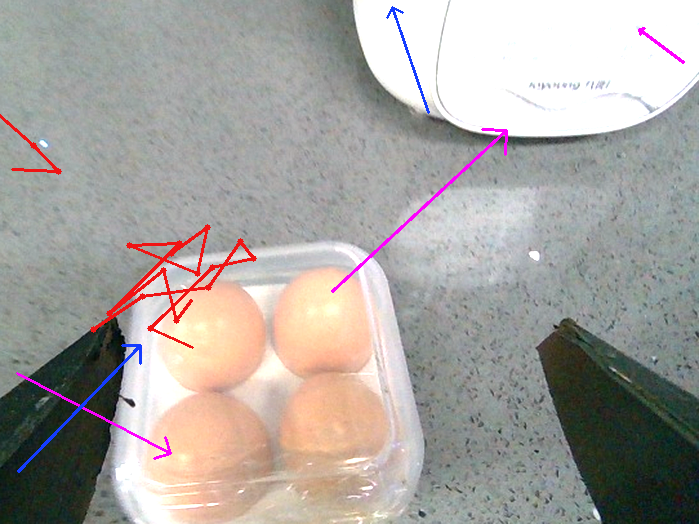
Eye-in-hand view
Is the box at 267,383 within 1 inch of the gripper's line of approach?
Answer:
no
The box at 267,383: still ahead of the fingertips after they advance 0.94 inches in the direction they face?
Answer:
yes
